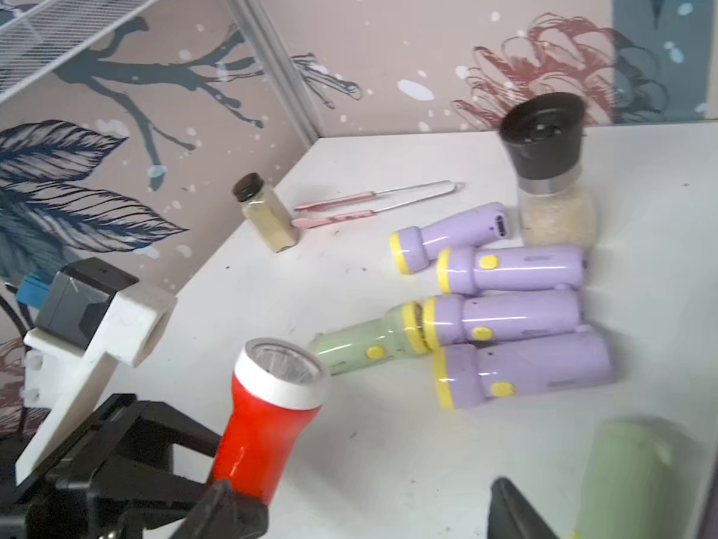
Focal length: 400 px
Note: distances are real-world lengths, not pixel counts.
The Euclidean distance from the spot at pixel column 560, row 264 to the spot at pixel column 423, row 171 measures 28.3 centimetres.
The camera is separated from the spot at pixel column 423, row 171 by 56.8 centimetres.
From where the picture was taken, the spot at pixel column 196, row 197 is about 71.4 centimetres away.
Between the spot at pixel column 77, row 198 and the spot at pixel column 90, row 495, the one that lies farther from the camera is the spot at pixel column 77, row 198.
Measured from the camera, the spot at pixel column 560, row 264 is 32.4 centimetres away.
The camera's distance to the spot at pixel column 23, row 8 comes out to 51.5 centimetres.
In camera coordinates, the spot at pixel column 222, row 64 has a depth of 70.6 centimetres.
